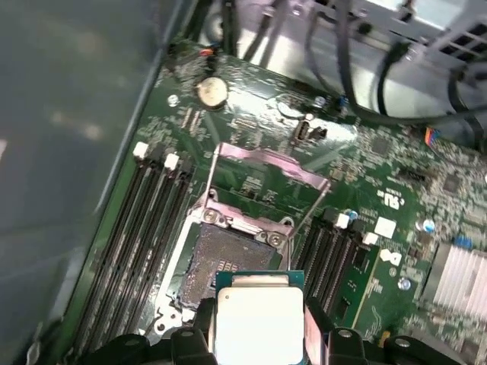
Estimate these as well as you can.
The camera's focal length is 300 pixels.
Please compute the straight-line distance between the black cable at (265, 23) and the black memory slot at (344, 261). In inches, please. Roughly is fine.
7 in
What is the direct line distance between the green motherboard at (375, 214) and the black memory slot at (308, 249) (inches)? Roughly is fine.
2 in
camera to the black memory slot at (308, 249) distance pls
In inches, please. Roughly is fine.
8 in
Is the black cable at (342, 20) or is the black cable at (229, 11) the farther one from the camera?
the black cable at (229, 11)
